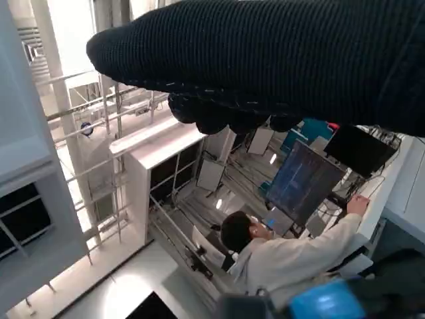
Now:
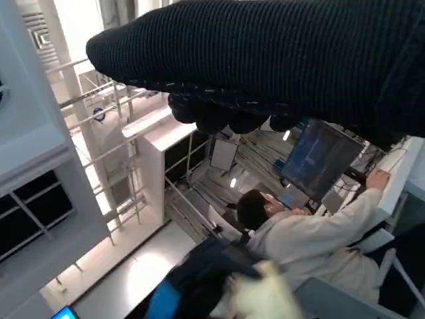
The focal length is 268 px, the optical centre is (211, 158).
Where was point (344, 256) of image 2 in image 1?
[325, 281]
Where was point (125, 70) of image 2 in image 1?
on the gripper
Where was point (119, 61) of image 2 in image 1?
on the gripper
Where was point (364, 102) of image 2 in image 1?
on the gripper
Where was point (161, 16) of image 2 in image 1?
on the gripper
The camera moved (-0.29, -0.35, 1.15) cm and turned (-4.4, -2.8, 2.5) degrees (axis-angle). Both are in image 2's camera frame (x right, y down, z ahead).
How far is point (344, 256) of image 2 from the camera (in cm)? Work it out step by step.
Match in image 1: (325, 281)
Lens distortion: small
Without the rotation = (325, 281) rotated by (4.4, 2.8, -2.5) degrees = (342, 254)
Disparity in x = 342 - 344 = -2 px, too small to triangulate
Depth: about 103.5 cm
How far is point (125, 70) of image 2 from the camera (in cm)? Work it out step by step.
Match in image 1: it moves with the camera, so can't triangulate
Depth: about 8.0 cm
